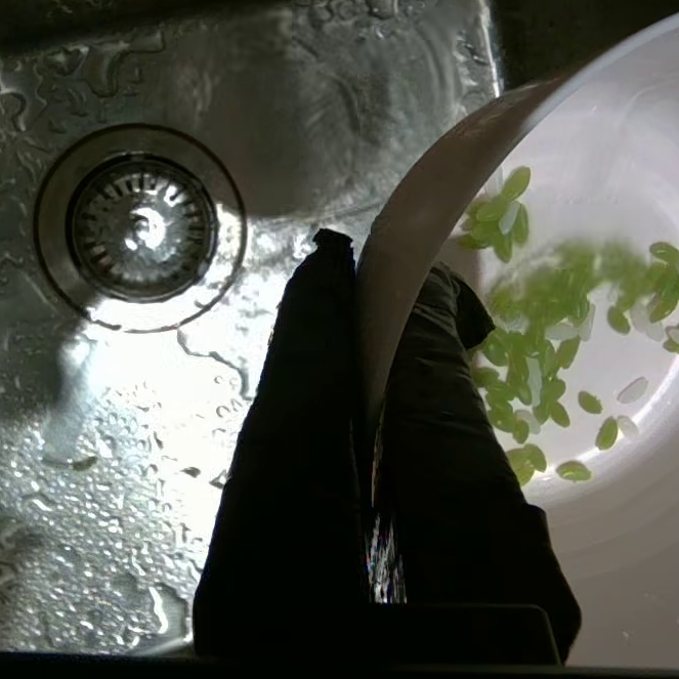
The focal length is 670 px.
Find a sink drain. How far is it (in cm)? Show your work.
Pixel: (139, 204)
Opposite edges: (36, 228), (244, 228)
Apparent size = 244 − 36 = 208 px
True size ≈ 11.3 cm
Distance from the camera = focal length × true size / apparent size = 670 × 11.3 / 208 = 36.4 cm
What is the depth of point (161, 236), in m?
0.378
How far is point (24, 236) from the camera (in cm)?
35.7
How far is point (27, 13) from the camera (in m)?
0.312
